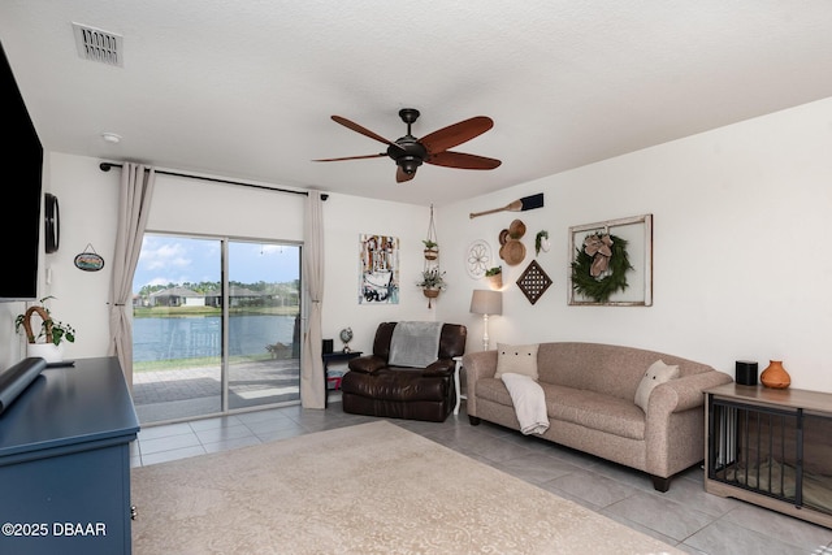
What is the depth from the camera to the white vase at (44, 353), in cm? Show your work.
Edges: (26, 353), (63, 353)
Actual size across the view ≈ 21.8 cm
Size in the image = 63 - 26 = 37 px
Focal length ≈ 450 px
Distance = focal length * actual size / size in the image = 450 * 21.8 / 37 = 265.1 cm
